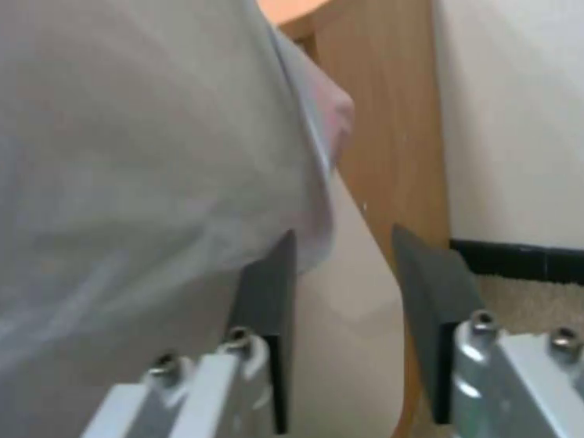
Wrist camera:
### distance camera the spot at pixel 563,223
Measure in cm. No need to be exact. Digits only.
56

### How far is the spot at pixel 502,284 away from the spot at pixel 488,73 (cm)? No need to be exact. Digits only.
28

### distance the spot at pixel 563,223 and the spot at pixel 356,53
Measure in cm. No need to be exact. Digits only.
44

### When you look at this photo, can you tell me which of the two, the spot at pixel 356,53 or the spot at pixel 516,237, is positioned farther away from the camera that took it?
spot at pixel 516,237

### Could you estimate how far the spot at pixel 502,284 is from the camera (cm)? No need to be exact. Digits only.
64

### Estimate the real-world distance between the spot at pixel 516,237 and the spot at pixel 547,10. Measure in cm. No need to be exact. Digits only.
27

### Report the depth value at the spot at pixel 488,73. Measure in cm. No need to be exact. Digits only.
54

